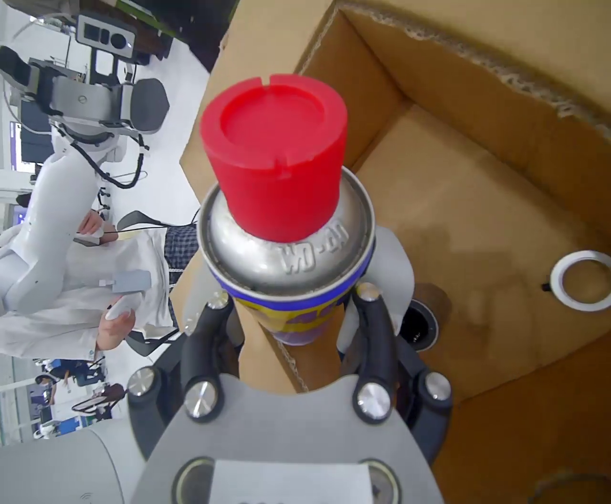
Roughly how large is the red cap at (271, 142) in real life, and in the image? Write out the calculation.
Physical span: about 4.5 cm
Opposite edges: (260, 237), (280, 75)
Span in pixels = sqrt((280 - 260)^2 + (237 - 75)^2) = 163 px
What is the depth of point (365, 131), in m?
0.257
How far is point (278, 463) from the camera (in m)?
0.047
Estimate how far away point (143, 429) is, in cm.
6.1
